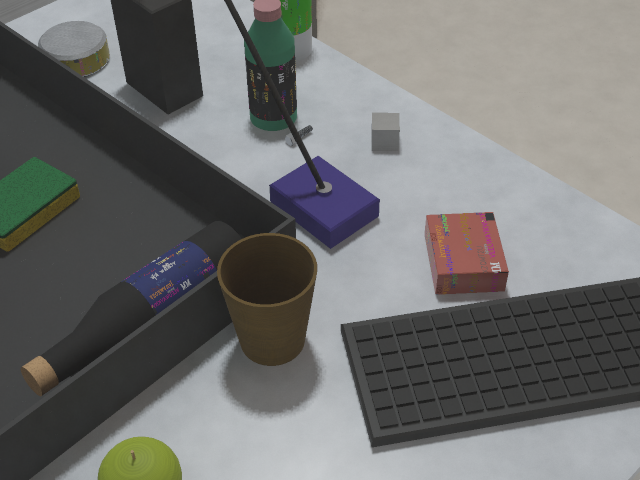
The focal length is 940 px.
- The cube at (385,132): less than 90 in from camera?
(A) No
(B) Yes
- B
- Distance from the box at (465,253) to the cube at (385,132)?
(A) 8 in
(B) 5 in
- A
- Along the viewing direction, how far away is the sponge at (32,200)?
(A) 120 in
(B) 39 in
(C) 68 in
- B
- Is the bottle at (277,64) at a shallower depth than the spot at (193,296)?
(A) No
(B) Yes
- A
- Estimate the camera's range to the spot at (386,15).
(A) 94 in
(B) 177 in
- A
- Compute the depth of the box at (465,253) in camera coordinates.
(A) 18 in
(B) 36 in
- B
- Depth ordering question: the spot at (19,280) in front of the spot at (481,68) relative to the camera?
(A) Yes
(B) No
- A
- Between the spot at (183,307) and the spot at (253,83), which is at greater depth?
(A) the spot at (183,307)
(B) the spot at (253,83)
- B
